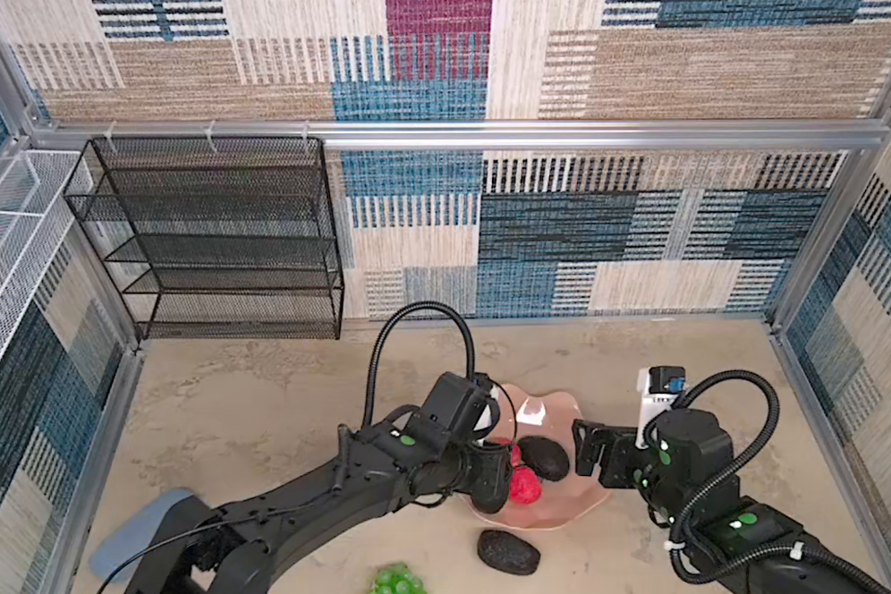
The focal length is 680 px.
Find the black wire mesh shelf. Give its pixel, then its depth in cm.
(188, 233), 111.7 cm
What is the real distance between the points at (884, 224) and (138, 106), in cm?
108.0
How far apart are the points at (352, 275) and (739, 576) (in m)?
0.800
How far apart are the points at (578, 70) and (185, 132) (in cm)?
55.1
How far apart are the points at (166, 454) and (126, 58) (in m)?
0.563
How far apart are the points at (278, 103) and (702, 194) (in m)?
0.668
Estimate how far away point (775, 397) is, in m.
0.649
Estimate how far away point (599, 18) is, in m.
0.861
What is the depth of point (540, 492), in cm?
97.2
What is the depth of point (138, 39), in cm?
87.0
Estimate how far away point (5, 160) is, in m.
0.899
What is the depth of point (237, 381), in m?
1.169
